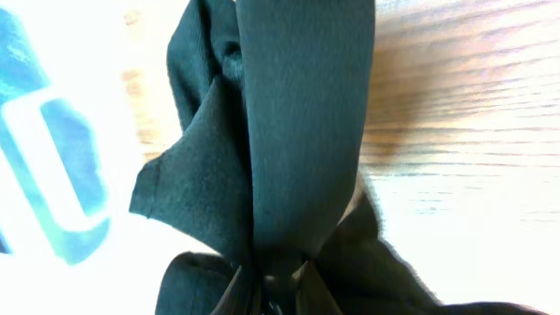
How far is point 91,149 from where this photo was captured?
0.295 meters

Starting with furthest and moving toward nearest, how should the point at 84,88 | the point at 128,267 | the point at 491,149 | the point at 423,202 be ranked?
the point at 128,267 > the point at 84,88 > the point at 423,202 > the point at 491,149

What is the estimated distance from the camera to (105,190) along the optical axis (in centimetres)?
31.6

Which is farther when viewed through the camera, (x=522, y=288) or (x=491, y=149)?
(x=522, y=288)

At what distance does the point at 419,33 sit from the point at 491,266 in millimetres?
192

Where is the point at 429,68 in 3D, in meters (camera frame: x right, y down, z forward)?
(0.094, -0.056, 0.191)

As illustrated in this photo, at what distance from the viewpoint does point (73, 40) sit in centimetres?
24.7

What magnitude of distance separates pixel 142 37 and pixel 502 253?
0.324 m

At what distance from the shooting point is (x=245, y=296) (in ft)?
0.212

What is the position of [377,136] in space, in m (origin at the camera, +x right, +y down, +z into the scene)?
(0.070, -0.015, 0.219)

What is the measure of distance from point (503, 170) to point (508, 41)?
0.278ft

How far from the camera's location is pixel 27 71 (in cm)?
27.0

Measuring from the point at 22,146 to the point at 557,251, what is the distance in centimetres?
48.7

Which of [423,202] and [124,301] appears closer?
[423,202]

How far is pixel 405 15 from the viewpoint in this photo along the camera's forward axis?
18.1 centimetres

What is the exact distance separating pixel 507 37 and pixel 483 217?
126 millimetres

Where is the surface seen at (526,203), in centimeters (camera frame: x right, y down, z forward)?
(17.3, 3.3, 21.3)

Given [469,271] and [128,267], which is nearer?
[469,271]

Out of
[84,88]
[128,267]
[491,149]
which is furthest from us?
[128,267]

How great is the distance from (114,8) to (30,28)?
0.088m

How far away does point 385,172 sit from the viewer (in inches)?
9.03

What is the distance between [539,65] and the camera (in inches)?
6.91

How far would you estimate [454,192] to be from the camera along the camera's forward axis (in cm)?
22.2
